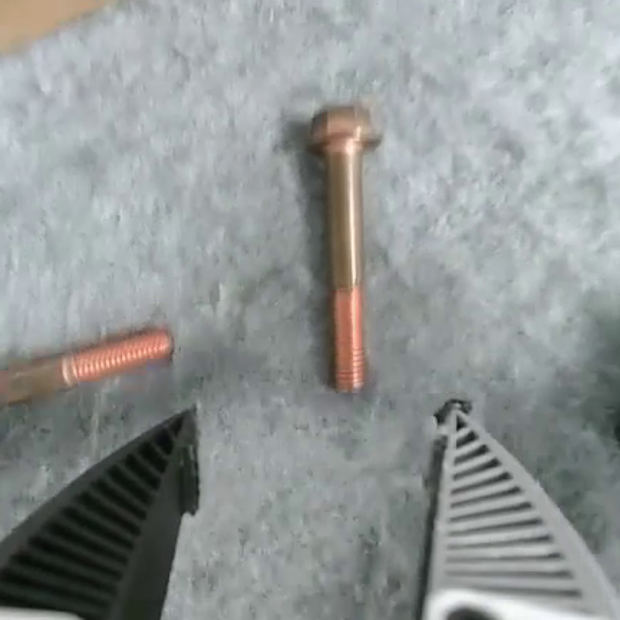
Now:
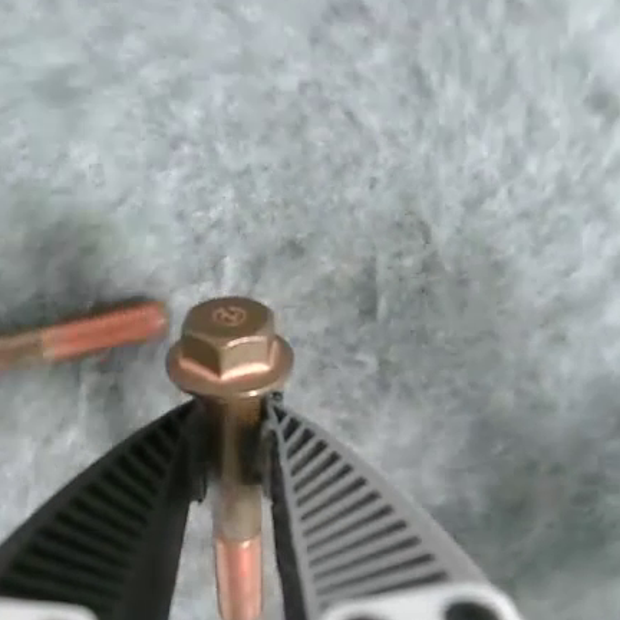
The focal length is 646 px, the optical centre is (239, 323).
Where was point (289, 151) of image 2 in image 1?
[268, 195]
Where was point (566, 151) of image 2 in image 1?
[487, 183]
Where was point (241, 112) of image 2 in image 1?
[229, 167]
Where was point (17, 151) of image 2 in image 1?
[45, 211]
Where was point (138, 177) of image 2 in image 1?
[148, 220]
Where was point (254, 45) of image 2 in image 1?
[233, 120]
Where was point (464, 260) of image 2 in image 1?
[420, 277]
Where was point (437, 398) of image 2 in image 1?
[417, 404]
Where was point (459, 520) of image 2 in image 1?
hidden
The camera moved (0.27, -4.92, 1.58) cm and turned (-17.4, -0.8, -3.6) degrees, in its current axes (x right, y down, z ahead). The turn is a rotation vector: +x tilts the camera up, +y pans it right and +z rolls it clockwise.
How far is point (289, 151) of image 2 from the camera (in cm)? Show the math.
In image 1: (268, 195)
Lens distortion: small
Without the rotation = (268, 195) rotated by (17.4, 0.8, 3.6) degrees = (297, -27)
Parallax in y = -27 - 151 = -178 px
Pixels from centre = -27 - 323 = -350 px
Depth = (focal length * move down - pixels from centre * move ahead) / parallax = (646 * (-4.92) - (-350) * 1.58) / (-178) = (-3178.32 - (-553)) / (-178) = -2625.32 / (-178) = 14.7 cm
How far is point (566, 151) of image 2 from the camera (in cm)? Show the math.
In image 1: (487, 183)
Lens distortion: small
Without the rotation = (487, 183) rotated by (17.4, 0.8, 3.6) degrees = (544, -26)
Parallax in y = -26 - 151 = -177 px
Pixels from centre = -26 - 323 = -349 px
Depth = (focal length * move down - pixels from centre * move ahead) / parallax = (646 * (-4.92) - (-349) * 1.58) / (-177) = (-3178.32 - (-551.42)) / (-177) = -2626.9 / (-177) = 14.8 cm
